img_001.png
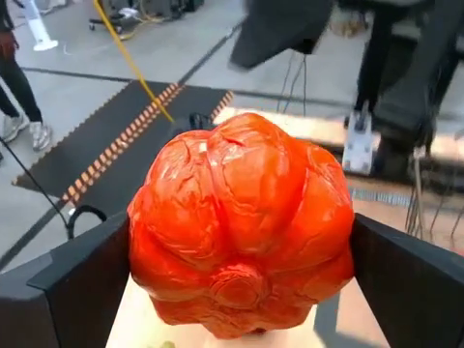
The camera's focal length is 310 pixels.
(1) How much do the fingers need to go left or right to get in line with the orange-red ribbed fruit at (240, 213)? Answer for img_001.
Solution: left by 0.3 cm
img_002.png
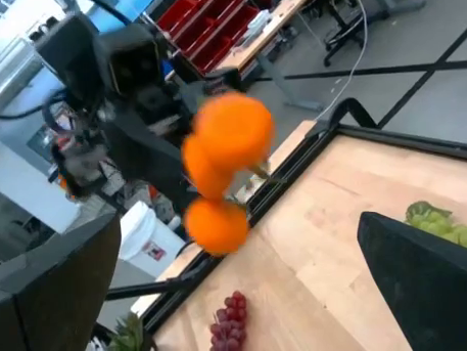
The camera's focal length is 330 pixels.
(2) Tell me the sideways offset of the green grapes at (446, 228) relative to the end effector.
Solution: right by 27.0 cm
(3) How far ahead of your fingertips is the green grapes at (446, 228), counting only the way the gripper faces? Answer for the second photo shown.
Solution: roughly 24.0 cm
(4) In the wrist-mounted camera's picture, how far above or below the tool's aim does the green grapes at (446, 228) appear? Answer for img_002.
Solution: down by 14.5 cm
